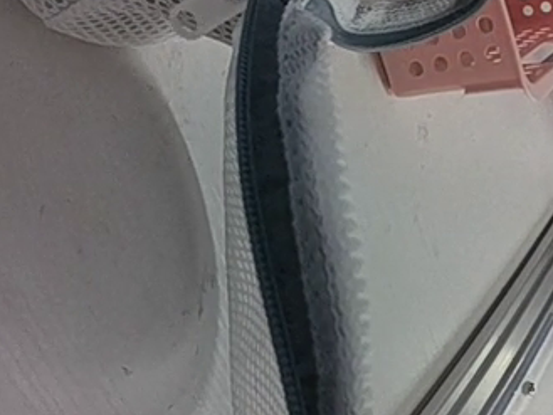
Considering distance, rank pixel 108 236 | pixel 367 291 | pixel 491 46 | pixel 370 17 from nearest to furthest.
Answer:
pixel 370 17, pixel 108 236, pixel 491 46, pixel 367 291

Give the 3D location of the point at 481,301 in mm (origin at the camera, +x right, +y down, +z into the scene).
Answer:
(144, 66, 383)

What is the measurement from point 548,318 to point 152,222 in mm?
370

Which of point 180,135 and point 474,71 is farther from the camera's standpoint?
point 474,71

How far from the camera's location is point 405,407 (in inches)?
12.41

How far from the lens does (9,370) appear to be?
168 millimetres

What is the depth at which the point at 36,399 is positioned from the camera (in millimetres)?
174

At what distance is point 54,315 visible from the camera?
7.13 inches

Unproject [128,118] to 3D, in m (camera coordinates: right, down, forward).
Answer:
(-0.054, -0.032, 0.204)

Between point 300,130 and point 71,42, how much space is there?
0.143 metres

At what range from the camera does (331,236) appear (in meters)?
0.072

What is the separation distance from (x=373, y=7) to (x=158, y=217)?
11.3 cm

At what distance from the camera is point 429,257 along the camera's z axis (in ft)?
1.098

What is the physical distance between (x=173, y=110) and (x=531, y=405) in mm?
384

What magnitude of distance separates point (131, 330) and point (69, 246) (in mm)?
38

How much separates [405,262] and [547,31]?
0.720 feet

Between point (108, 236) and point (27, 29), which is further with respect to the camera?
point (108, 236)

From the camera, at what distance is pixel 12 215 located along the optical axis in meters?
0.173

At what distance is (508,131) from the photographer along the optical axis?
0.422 metres

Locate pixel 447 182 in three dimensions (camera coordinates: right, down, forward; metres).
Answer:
(0.108, -0.016, 0.353)

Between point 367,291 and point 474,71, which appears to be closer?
point 474,71

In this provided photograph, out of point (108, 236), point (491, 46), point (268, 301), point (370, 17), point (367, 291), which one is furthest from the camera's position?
point (367, 291)

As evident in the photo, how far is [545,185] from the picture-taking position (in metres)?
0.473
